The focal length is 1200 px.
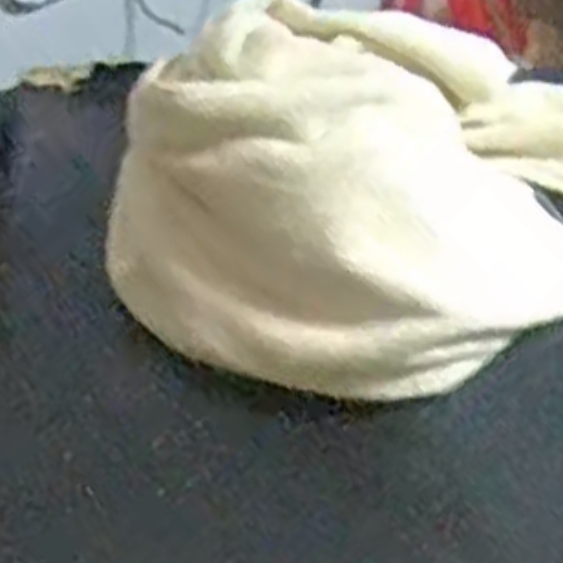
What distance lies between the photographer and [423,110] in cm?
44.0

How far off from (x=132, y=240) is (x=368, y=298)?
9.6 centimetres

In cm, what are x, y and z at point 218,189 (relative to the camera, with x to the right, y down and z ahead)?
(-2.1, -3.2, 41.4)

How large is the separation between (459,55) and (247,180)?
0.13 metres

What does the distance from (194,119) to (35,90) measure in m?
0.16

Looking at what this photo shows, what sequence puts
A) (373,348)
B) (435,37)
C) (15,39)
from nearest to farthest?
(373,348) < (435,37) < (15,39)

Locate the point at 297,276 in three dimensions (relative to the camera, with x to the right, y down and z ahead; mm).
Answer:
(5, -2, 413)

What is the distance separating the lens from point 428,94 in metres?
0.45

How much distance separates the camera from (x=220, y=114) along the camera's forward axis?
0.41m

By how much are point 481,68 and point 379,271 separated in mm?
124

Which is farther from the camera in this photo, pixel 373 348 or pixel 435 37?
pixel 435 37

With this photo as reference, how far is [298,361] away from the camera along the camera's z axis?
1.363 ft

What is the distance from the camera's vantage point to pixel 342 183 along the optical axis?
15.97 inches

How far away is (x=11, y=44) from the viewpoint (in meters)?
0.62

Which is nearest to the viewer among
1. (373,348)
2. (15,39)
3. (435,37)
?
(373,348)

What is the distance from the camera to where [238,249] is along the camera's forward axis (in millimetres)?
419

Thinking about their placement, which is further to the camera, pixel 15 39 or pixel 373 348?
pixel 15 39

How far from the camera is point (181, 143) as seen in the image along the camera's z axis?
1.388ft

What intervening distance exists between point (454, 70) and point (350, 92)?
9.1 cm

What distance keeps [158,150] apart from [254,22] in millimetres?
70

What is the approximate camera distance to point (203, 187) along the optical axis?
1.372 ft

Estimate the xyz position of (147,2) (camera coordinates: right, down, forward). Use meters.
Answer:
(-0.073, -0.152, 0.658)
